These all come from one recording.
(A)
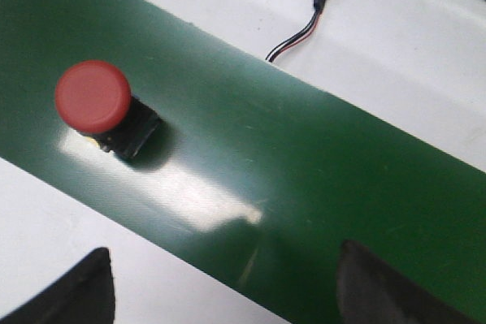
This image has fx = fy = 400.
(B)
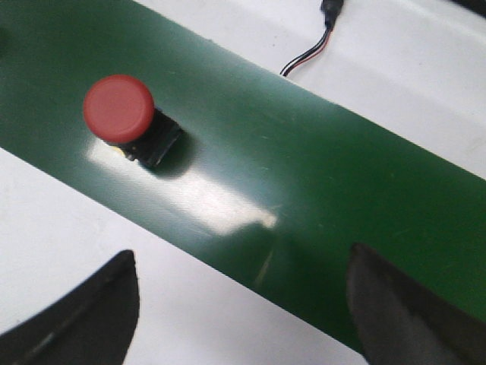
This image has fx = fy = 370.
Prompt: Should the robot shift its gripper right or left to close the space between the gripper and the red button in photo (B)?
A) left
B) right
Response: A

